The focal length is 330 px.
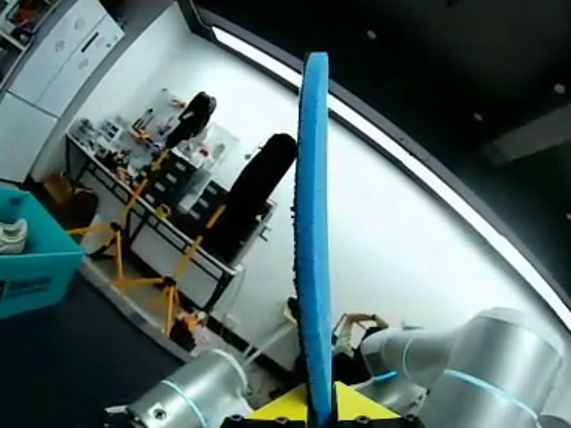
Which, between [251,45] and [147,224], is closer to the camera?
[251,45]

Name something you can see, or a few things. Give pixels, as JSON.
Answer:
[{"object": "insole", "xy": [315, 268]}]

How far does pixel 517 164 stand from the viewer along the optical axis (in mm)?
2780

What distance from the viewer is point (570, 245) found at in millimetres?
2684

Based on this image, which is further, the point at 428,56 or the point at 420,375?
the point at 428,56

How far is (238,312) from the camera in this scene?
311.7cm

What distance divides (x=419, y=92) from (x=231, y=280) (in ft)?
8.403

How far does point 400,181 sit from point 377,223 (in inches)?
20.80

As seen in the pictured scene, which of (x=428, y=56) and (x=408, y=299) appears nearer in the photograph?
(x=428, y=56)

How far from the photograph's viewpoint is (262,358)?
309.3 centimetres

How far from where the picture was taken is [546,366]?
210 mm

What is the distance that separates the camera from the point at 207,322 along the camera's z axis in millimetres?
3102

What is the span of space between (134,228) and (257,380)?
2.018 metres

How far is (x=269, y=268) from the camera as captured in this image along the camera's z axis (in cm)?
314.3

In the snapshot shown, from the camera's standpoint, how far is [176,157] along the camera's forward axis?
2835 millimetres

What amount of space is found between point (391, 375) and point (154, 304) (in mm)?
2504

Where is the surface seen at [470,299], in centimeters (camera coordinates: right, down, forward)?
(201.4, 89.8, 309.4)

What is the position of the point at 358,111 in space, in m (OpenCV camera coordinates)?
(0.652, -0.968, 2.908)
